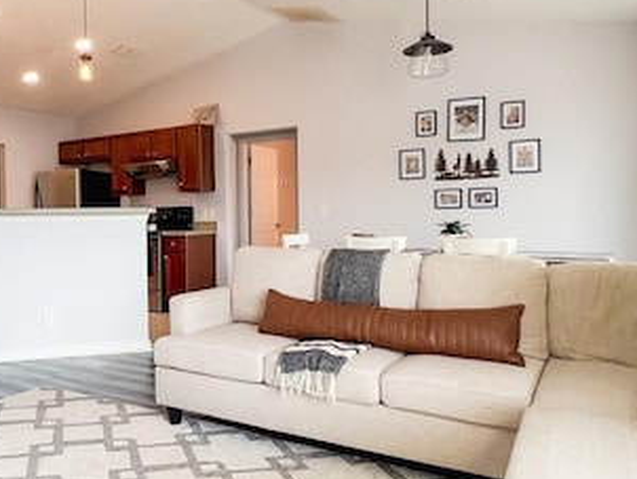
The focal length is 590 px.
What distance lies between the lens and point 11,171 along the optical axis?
676 centimetres

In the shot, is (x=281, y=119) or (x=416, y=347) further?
(x=281, y=119)

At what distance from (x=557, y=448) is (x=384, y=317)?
3.96ft

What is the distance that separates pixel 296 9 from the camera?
547 cm

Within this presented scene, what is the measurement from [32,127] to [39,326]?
3.96 metres

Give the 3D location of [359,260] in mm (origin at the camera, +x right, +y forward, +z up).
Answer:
(178, 3118, -103)

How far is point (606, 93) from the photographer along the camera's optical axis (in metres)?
5.19

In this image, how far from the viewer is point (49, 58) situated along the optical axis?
556cm

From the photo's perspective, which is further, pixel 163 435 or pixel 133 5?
pixel 133 5

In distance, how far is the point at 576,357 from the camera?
2.76 m

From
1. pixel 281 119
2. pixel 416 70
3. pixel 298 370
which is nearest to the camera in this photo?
pixel 298 370

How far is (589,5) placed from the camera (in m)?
4.72

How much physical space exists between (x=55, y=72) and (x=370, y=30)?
3.32 meters

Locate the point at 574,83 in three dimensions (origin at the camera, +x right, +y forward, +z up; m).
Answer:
(2.00, 5.25, 1.28)

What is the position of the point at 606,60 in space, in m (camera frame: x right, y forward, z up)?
(2.20, 5.17, 1.43)

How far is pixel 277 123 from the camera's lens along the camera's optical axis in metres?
6.26

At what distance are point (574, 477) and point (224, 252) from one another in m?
5.47

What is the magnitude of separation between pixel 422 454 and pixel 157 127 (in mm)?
5459

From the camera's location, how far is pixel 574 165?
529 cm

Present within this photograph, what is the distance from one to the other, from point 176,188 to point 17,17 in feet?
9.06

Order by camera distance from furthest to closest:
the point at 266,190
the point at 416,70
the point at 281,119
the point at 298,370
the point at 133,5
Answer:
the point at 266,190, the point at 281,119, the point at 133,5, the point at 416,70, the point at 298,370

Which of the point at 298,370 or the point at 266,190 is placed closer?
the point at 298,370

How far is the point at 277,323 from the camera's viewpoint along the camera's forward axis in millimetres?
3038
